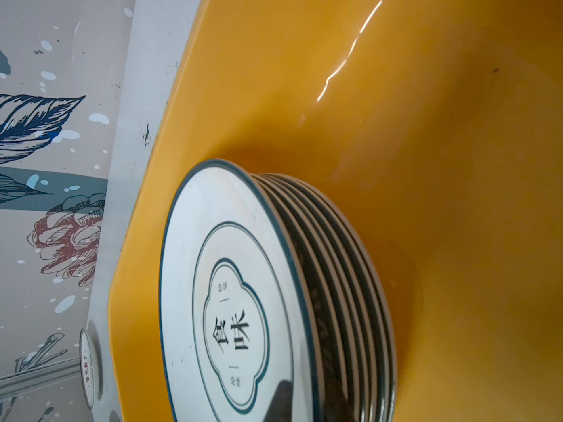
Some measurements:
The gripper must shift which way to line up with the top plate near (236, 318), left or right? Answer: Left
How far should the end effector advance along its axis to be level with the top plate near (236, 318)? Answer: Around 0.052 m
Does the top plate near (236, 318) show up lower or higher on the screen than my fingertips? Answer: Higher
